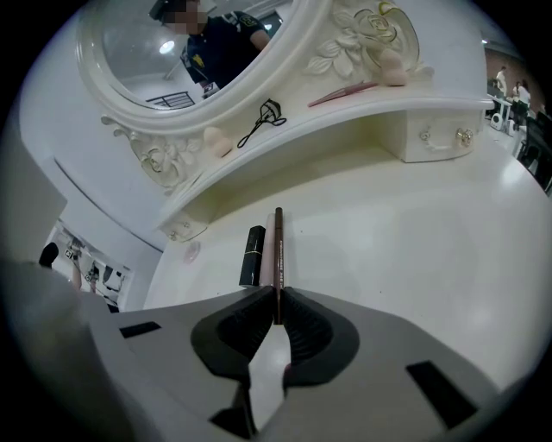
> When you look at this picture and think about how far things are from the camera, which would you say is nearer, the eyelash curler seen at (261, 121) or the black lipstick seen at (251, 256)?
The black lipstick
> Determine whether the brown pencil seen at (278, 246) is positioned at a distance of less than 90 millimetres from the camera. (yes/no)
No
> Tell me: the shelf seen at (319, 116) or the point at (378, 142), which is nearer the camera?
The shelf seen at (319, 116)
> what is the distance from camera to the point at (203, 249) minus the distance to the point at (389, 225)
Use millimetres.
Approximately 138 millimetres
